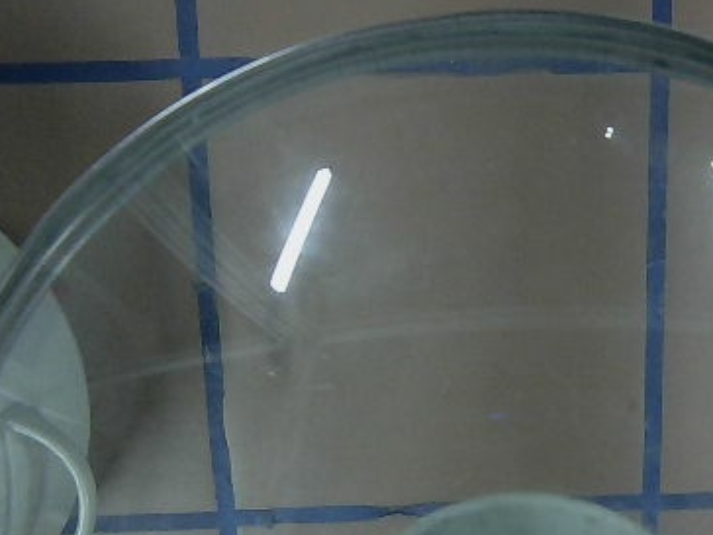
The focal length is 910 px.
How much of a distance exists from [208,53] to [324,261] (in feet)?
0.384

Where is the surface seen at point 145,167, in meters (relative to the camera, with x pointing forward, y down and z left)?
(0.185, -0.019, 0.041)

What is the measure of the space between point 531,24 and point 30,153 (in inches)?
14.54

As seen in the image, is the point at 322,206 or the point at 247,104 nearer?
the point at 247,104

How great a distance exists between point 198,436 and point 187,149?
33.6 centimetres

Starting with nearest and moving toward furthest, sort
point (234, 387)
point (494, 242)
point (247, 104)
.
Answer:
point (247, 104), point (494, 242), point (234, 387)

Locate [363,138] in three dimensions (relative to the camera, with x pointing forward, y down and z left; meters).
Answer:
(0.458, -0.064, -0.004)

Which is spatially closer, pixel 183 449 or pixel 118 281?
pixel 118 281

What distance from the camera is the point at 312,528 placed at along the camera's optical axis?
501mm

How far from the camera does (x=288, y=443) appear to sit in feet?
1.625

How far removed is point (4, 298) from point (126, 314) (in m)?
0.289

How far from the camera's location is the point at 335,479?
1.633 feet

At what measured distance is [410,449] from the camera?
1.615ft

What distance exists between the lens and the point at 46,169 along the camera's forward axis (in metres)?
0.484

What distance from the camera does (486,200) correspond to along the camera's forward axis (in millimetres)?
451

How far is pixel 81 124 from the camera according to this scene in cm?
48.0

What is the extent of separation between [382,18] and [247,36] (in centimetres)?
6.8

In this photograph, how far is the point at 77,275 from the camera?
0.191 m

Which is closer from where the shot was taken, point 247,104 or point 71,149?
point 247,104

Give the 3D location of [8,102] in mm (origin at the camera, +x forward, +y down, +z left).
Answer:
(480, -81, 171)

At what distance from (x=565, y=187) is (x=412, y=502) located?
193mm

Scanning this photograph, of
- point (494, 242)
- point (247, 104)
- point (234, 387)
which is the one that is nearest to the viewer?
point (247, 104)

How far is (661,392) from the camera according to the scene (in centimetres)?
48.0
